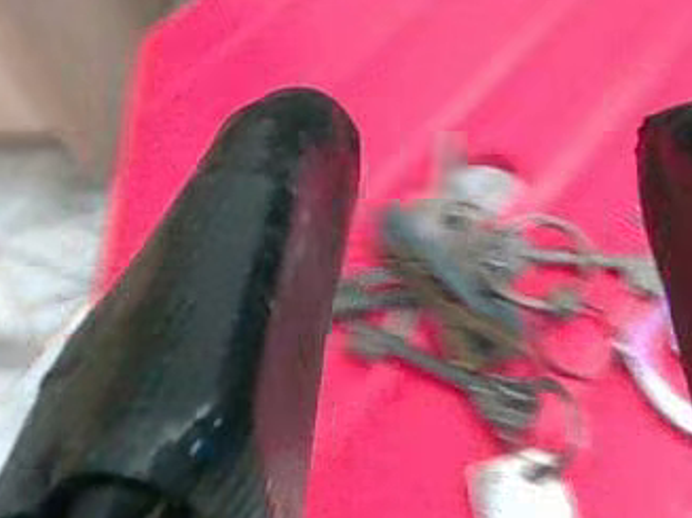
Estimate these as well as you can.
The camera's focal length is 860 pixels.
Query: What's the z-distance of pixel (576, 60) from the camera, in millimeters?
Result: Approximately 325 mm.
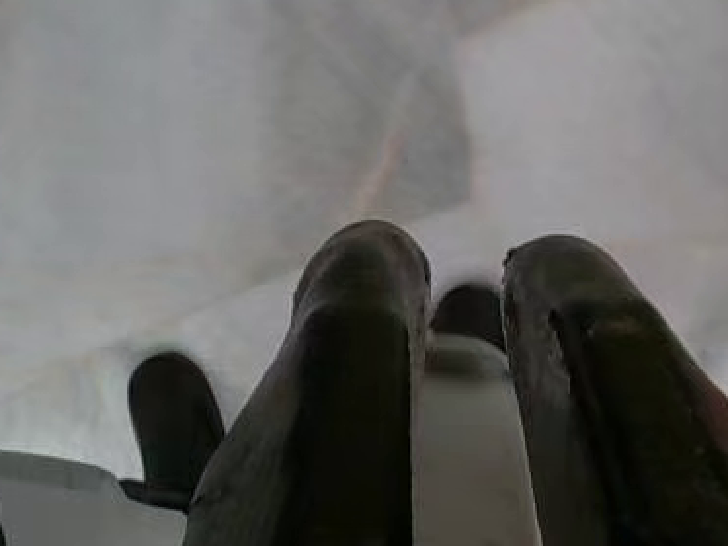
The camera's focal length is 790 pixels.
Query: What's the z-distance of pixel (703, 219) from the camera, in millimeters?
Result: Approximately 623 mm.
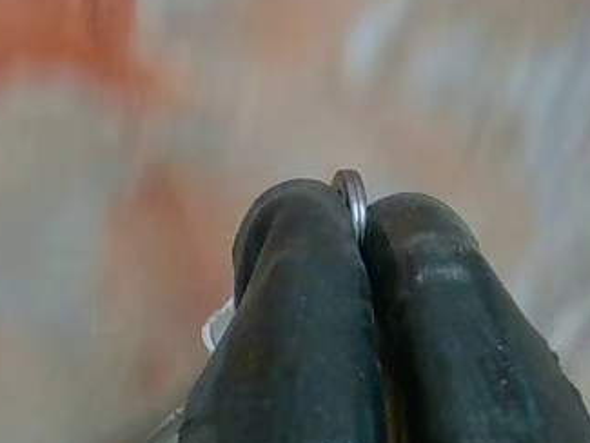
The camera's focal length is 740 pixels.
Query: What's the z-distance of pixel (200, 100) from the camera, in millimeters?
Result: Approximately 175 mm.
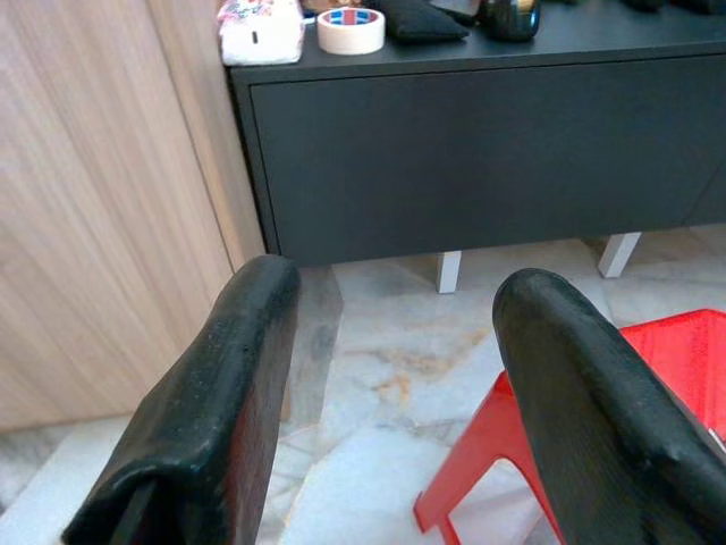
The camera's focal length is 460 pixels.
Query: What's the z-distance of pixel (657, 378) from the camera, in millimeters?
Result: Approximately 66 mm.
